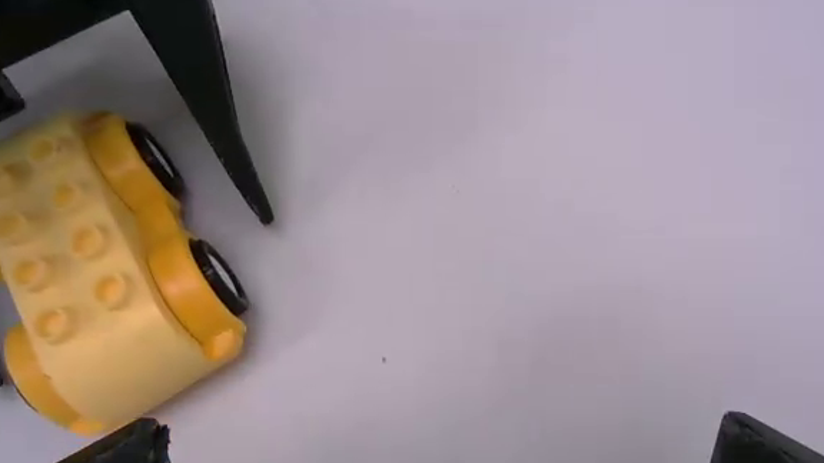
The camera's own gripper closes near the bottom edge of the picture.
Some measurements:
what depth is the yellow block near (103, 346) at
A) 8 centimeters
B) 14 centimeters
C) 5 centimeters
D) 3 centimeters
B
If we only count the gripper's forward direction, how far is the black wheel near (218, 275) from the fingertips?
A) 11 centimeters
B) 7 centimeters
B
Which way is the yellow block near (103, 346), left or right of the gripper jaws?
A) right
B) left
B
Sideways adjustment for the black wheel near (218, 275)?
A) 6 centimeters right
B) 6 centimeters left
B
